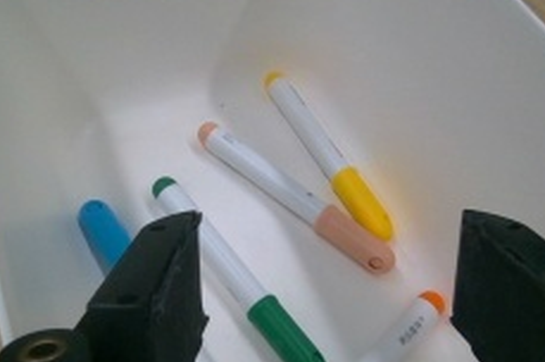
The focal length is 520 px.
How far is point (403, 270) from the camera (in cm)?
28.1
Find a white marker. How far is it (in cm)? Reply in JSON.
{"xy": [331, 225], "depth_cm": 27.3}
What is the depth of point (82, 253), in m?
0.255
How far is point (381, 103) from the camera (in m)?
0.282
